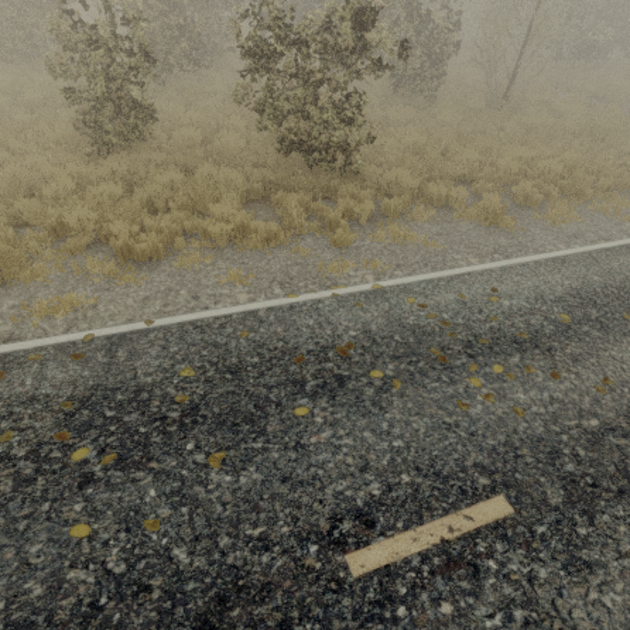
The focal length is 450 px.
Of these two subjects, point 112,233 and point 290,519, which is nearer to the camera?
point 290,519

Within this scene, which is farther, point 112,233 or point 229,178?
point 229,178

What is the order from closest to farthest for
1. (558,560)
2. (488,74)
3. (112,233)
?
(558,560), (112,233), (488,74)

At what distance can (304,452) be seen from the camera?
3964mm

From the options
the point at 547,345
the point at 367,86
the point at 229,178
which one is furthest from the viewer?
the point at 367,86

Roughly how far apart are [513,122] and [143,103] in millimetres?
10667

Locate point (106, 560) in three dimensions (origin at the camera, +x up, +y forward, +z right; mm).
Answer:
(-1768, 3073, -1496)

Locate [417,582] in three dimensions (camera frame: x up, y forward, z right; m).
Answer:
(-1.94, 3.06, 0.74)

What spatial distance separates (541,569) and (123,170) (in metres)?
9.23

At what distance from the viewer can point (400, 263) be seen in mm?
7575

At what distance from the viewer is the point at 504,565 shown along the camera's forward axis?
3200 mm

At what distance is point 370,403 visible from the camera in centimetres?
454

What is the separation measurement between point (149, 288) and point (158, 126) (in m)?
8.04

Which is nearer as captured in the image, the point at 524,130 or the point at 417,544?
the point at 417,544

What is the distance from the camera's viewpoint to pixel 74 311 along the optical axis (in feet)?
19.5

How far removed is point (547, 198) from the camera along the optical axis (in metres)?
10.5

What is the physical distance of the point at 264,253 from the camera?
7.55m

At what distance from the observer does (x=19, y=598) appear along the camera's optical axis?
2831 mm

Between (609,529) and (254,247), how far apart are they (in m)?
6.07

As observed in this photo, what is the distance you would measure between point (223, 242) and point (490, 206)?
5.25 m

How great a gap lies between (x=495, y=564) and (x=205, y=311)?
169 inches

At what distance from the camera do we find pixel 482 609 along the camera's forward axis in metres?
2.93

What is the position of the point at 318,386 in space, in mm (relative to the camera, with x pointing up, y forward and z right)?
(-776, 4718, 40)
